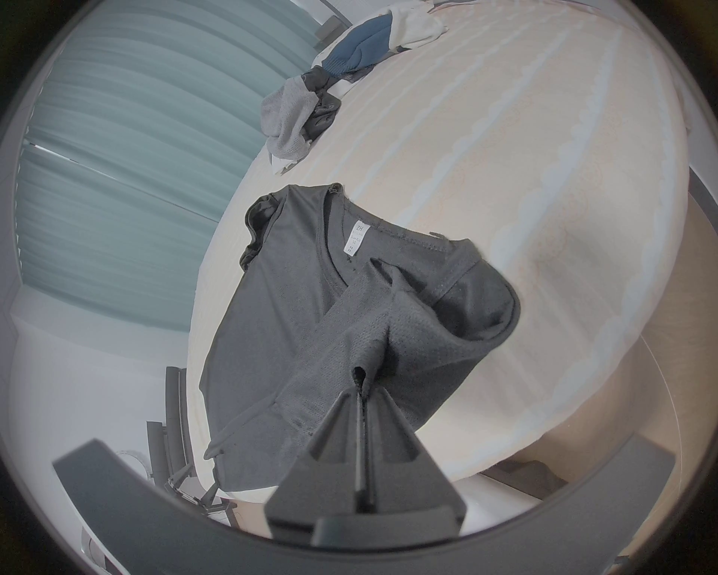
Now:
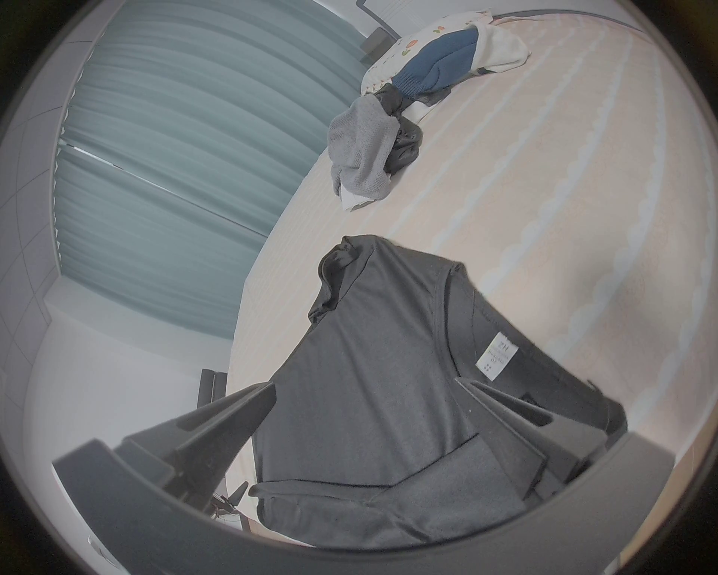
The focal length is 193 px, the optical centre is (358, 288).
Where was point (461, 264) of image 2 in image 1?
[339, 184]
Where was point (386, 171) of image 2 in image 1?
[305, 136]
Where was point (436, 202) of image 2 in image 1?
[335, 151]
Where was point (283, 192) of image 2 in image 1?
[234, 176]
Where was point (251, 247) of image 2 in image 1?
[204, 232]
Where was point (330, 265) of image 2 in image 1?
[255, 215]
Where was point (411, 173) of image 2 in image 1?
[325, 136]
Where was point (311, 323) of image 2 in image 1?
[243, 272]
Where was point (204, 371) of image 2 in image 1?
[168, 368]
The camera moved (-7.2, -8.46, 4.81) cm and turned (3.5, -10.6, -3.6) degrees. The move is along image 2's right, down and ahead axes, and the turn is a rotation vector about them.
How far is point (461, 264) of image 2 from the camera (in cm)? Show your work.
Match in image 1: (339, 184)
Lens distortion: too large to triangulate
Depth by eye ≈ 16.8 cm
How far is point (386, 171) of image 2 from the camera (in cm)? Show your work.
Match in image 1: (305, 136)
Lens distortion: too large to triangulate
Depth by eye ≈ 30.9 cm
